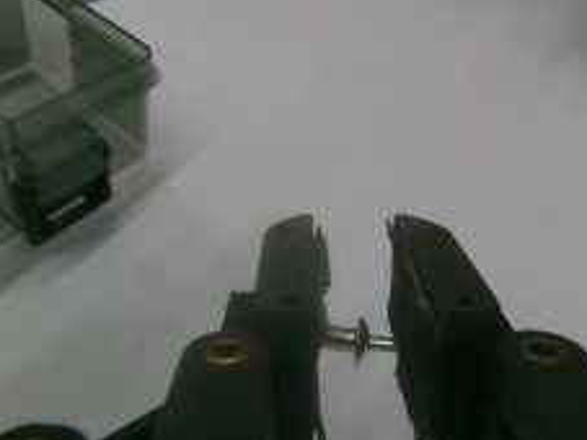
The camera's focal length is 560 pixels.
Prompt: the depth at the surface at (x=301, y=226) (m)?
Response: 0.092 m

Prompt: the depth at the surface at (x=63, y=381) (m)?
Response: 0.138 m

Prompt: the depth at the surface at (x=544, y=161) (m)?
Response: 0.234 m

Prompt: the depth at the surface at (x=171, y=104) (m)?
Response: 0.211 m

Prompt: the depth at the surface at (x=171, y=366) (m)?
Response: 0.146 m

